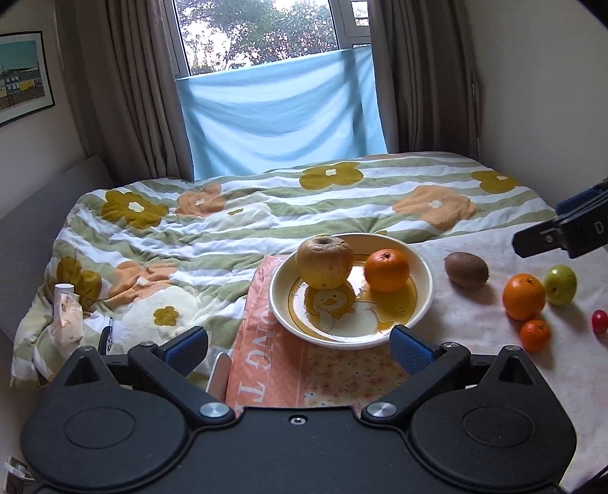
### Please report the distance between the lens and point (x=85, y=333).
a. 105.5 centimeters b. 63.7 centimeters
b. 63.7 centimeters

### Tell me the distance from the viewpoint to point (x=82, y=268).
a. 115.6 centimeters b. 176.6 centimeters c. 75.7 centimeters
c. 75.7 centimeters

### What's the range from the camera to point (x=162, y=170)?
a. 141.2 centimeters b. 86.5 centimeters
a. 141.2 centimeters

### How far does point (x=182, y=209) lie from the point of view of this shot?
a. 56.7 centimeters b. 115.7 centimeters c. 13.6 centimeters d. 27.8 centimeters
b. 115.7 centimeters

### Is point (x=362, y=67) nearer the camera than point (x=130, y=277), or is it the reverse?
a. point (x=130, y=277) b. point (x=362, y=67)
a. point (x=130, y=277)

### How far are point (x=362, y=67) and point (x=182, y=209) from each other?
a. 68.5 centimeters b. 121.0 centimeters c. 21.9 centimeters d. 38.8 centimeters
b. 121.0 centimeters

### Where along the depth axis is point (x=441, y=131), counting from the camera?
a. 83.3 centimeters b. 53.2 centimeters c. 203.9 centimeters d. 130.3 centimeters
d. 130.3 centimeters

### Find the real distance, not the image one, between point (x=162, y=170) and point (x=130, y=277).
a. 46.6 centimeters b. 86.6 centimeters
b. 86.6 centimeters

